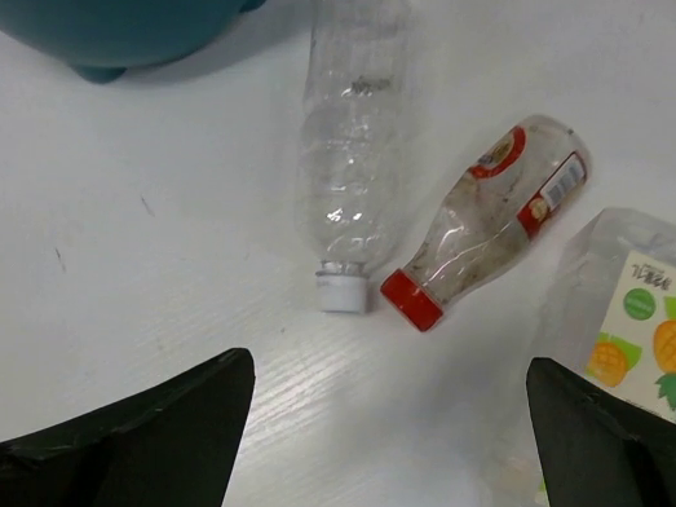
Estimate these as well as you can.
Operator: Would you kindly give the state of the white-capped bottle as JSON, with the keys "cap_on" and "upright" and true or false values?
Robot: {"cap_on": true, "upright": false}
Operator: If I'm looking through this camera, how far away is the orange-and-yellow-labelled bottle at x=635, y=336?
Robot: Roughly 10.0in
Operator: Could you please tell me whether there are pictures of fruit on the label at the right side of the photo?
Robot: Yes, there are.
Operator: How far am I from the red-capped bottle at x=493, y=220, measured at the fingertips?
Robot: Roughly 6.8in
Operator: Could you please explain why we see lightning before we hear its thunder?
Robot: Light travels through air much faster than sound does, so the flash reaches us first.
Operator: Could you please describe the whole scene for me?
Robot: Two clear plastic bottles, one with a white cap and one with a red cap, lie on a white surface. A clear plastic container with a fruit-patterned label is partly in view on the right, and part of a rounded teal object shows at the top left. Two dark gripper fingers reach in from the bottom corners.
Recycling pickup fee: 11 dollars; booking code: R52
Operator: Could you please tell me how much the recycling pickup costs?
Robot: 11 dollars
